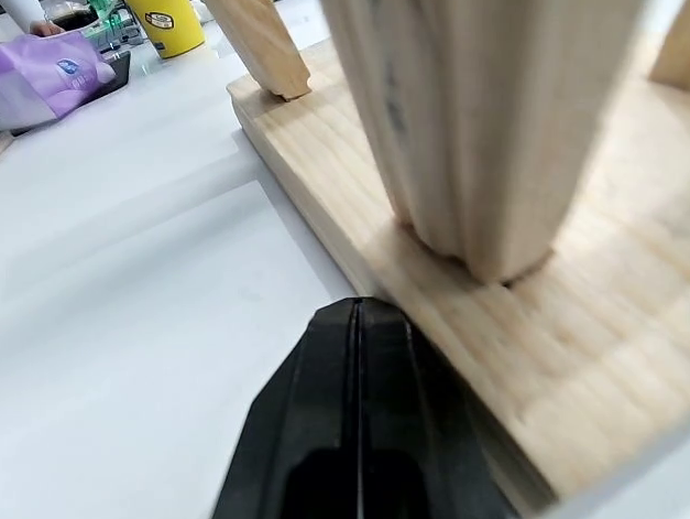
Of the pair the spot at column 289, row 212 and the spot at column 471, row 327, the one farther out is the spot at column 289, row 212.
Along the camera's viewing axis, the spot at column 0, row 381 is 5.3 inches out.
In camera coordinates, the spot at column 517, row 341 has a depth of 2.6 inches.
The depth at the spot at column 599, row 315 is 2.5 inches.
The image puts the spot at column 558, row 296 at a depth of 2.7 inches.
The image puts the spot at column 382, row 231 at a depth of 3.7 inches.
